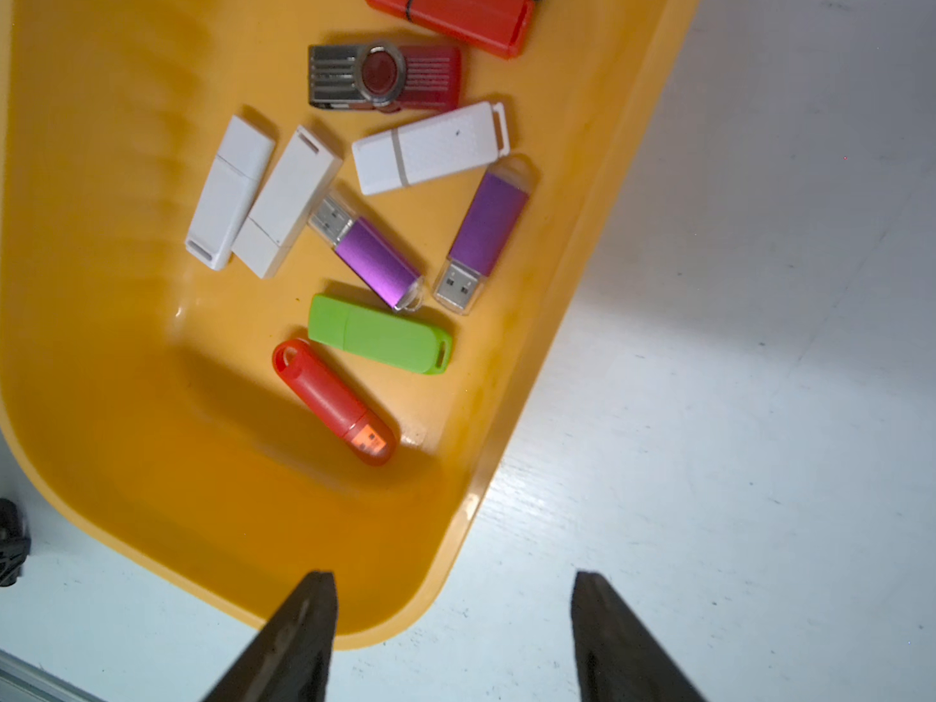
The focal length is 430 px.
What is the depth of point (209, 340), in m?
0.194
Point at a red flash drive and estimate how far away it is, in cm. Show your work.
Location: (315, 384)
Endpoints: (279, 345), (388, 458)
Size in the image = √((388 − 279)² + (458 − 345)²) = 157 px
True size ≈ 6.5 cm
Depth = focal length × true size ÷ size in the image = 430 × 6.5 ÷ 157 = 17.8 cm
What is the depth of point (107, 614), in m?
0.250
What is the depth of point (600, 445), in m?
0.170
